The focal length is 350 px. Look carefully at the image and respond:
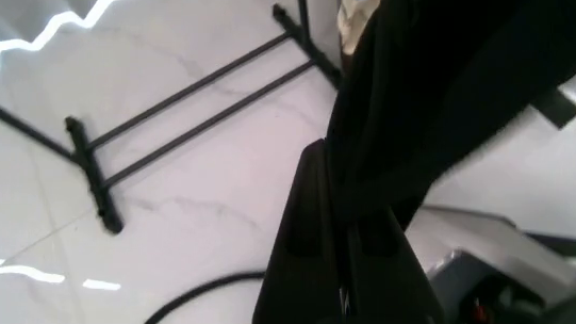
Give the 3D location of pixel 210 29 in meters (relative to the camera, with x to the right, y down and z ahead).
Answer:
(-0.259, -0.443, 1.158)

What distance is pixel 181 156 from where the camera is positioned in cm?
96.0

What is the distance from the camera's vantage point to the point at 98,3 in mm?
1157

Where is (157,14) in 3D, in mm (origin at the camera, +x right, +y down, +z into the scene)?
(-455, -513, 1206)

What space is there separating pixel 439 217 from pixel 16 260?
99.9 cm

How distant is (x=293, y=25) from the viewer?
1091 millimetres

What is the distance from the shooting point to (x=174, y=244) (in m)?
0.85

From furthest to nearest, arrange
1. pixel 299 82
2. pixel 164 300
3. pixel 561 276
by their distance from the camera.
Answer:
pixel 299 82, pixel 164 300, pixel 561 276

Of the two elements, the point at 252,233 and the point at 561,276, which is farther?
the point at 252,233

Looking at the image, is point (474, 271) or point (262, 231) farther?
point (262, 231)

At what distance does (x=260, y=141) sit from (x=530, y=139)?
0.70m

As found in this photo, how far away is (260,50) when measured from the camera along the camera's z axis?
1.08m

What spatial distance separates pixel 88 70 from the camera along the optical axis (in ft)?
3.69

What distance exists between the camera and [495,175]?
32.30 inches

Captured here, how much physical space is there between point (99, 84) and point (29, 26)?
0.930 feet

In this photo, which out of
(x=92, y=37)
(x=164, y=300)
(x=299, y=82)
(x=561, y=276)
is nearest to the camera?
(x=561, y=276)

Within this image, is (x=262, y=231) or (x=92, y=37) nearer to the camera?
(x=262, y=231)

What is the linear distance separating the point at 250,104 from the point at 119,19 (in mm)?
610

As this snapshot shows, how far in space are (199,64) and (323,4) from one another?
46.1cm

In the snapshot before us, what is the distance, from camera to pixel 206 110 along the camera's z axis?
3.350 feet

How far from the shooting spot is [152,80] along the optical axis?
1.09 metres

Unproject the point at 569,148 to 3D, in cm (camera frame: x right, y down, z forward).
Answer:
(69.6, -3.3, 82.5)

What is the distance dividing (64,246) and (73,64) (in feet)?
1.99
